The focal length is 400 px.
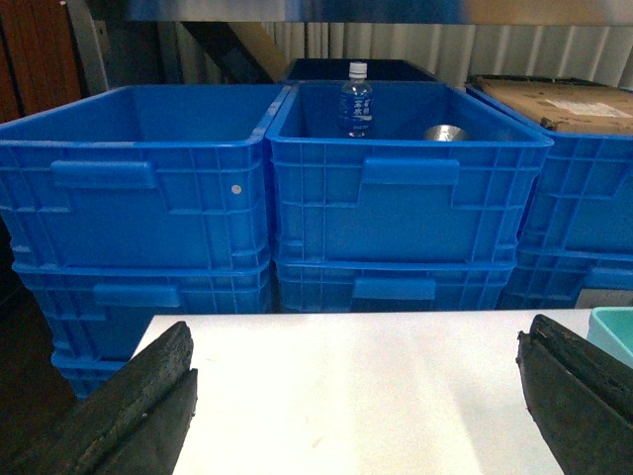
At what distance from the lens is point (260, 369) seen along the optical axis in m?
0.423

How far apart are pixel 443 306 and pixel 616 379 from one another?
18.77 inches

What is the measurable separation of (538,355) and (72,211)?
0.480 m

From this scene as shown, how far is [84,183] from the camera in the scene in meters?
0.410

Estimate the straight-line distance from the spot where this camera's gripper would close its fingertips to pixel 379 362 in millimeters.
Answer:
352

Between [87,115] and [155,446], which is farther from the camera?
[87,115]

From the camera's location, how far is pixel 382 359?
43.5cm

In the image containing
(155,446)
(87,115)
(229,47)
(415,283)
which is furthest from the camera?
(229,47)

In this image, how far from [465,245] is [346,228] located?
15.0 cm

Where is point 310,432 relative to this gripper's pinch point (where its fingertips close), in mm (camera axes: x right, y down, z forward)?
(-19, 144, 258)

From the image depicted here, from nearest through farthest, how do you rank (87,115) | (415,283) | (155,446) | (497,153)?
(155,446), (497,153), (415,283), (87,115)

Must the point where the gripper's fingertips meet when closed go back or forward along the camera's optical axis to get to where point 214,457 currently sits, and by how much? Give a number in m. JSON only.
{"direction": "forward", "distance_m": 0.237}

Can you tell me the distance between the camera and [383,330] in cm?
47.5

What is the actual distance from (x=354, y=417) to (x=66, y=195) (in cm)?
37.7

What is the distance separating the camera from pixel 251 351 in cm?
44.4

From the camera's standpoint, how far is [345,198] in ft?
1.510

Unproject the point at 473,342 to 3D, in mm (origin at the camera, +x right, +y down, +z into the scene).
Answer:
(173, 109, 456)

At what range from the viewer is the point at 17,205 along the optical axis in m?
0.441

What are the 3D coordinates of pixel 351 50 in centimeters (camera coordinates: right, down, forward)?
(13.2, -88.4, 177.9)

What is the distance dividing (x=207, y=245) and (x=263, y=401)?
18.2 centimetres

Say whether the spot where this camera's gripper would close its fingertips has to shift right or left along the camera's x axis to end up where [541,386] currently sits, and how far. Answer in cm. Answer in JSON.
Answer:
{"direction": "right", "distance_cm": 4.4}

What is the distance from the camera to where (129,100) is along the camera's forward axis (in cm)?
73.2

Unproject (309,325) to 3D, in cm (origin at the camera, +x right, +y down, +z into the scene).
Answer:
(-1.6, 9.3, 48.2)

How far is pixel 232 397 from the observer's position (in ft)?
1.286

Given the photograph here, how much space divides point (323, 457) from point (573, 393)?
296 millimetres

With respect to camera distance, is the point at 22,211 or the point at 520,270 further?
the point at 520,270

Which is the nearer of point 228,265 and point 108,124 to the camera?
point 228,265
